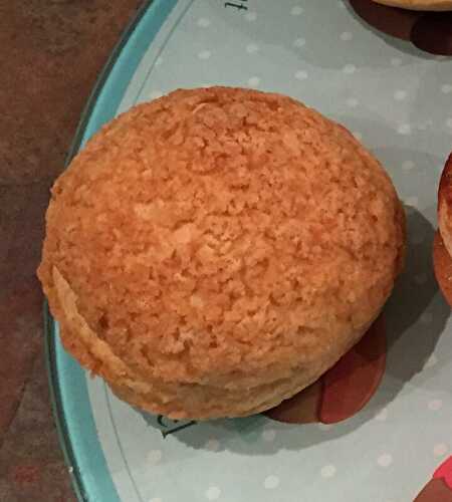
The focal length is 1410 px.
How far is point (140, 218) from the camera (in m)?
0.264
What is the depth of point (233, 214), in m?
0.261
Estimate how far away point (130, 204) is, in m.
0.266
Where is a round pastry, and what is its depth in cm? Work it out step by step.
Position in the image: (219, 250)
Opposite edges: (50, 304), (397, 196)
Apparent span = √((397 - 50)² + (304 - 196)²) = 363 px
Actual span ≈ 6.8 cm
Distance from the camera = focal length · actual span / apparent span = 1410 · 6.8 / 363 = 26.4 cm
